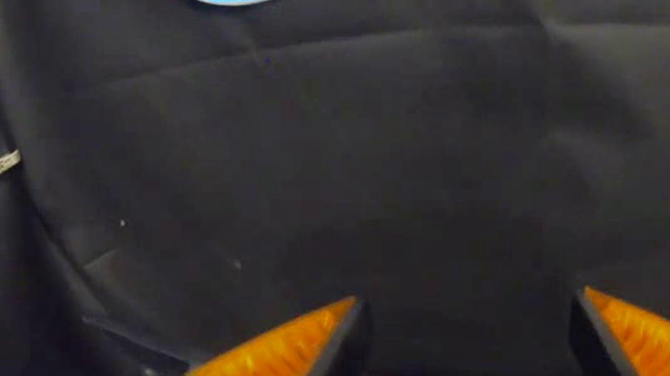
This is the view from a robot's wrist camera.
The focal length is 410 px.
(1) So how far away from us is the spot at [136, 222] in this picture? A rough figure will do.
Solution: 65 centimetres
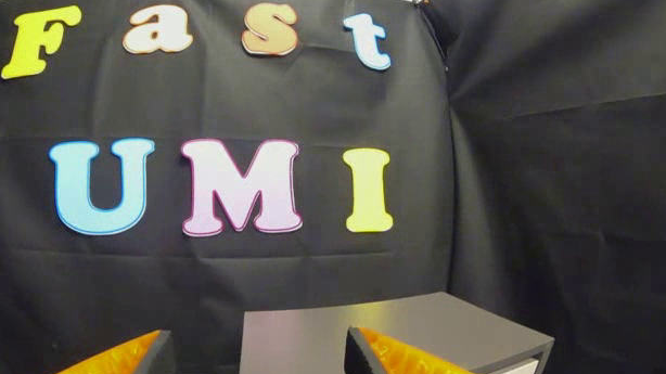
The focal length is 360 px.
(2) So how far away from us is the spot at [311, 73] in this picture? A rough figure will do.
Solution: 114 centimetres
